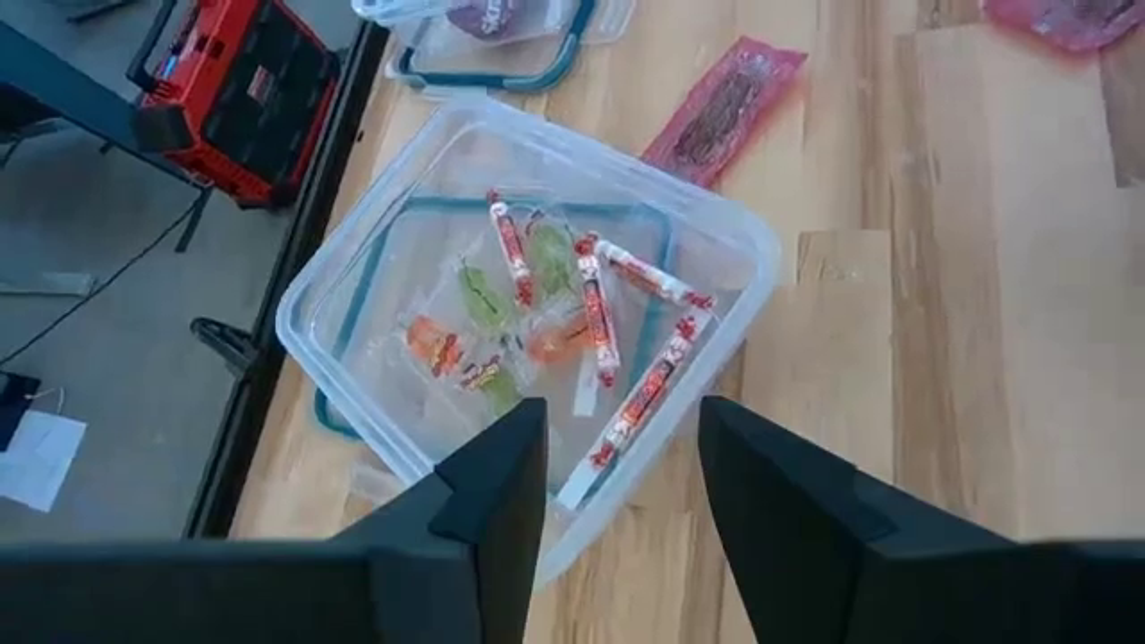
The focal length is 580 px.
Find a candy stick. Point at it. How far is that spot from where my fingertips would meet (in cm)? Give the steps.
Where the fingertips would meet: at (630, 426), depth ~ 11.0 cm
Candy stick: at (641, 274), depth ~ 30.3 cm
Ahead = object depth - fingertip depth = 30.3 - 11.0 = 19.3 cm
Right of the fingertips ~ 2.4 cm
Down from the fingertips ~ -4.5 cm
Distance = sqrt(ahead**2 + right**2 + down**2) = sqrt(19.3**2 + 2.4**2 + (-4.5)**2) = 20.0 cm
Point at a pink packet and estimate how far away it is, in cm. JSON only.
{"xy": [702, 140], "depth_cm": 35.9}
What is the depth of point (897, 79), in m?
0.33
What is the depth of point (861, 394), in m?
0.27
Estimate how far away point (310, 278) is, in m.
0.33
